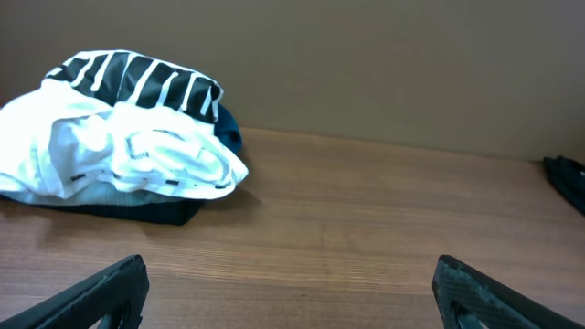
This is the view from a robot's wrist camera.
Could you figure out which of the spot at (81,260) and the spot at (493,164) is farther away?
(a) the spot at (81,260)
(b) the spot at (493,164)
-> b
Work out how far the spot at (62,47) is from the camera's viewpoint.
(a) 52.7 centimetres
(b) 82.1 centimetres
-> a
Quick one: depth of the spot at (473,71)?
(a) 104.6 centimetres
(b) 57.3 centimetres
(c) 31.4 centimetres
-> b
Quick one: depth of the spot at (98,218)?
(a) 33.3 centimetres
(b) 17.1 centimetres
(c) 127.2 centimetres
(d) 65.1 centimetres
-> a
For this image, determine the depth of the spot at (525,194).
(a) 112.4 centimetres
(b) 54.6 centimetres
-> b
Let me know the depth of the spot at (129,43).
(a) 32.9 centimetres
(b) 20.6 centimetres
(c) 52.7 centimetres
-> c
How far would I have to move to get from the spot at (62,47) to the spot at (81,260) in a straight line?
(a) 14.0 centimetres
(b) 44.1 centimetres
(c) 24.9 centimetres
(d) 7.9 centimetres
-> b
